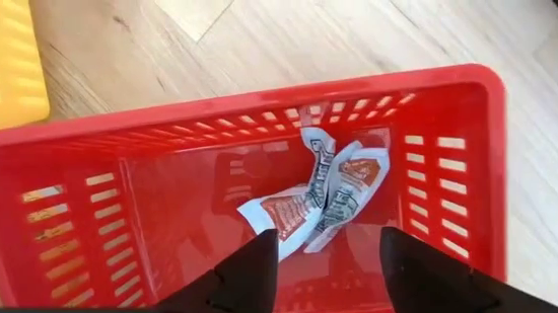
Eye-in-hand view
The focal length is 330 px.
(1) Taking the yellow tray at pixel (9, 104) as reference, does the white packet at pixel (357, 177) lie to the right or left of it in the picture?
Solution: Right
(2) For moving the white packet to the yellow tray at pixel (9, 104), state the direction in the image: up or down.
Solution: Up
